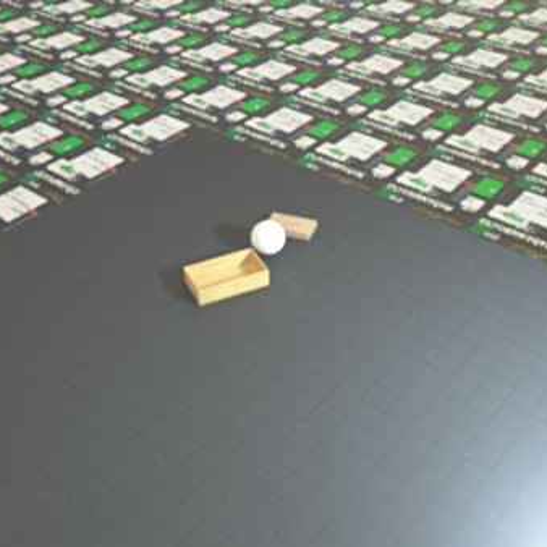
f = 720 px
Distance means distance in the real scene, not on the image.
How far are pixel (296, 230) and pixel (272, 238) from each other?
approximately 75 mm
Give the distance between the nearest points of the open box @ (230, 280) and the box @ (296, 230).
approximately 84 mm
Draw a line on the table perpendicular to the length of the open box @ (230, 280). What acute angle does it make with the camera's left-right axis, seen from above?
approximately 65 degrees
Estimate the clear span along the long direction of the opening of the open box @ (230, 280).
approximately 107 mm
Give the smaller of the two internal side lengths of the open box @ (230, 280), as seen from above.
approximately 58 mm
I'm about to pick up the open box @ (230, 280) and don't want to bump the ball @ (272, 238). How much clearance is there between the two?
approximately 12 mm
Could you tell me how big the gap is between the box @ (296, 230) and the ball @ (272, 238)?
approximately 24 mm
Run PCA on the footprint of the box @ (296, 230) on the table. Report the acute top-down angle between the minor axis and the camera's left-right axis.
approximately 69 degrees
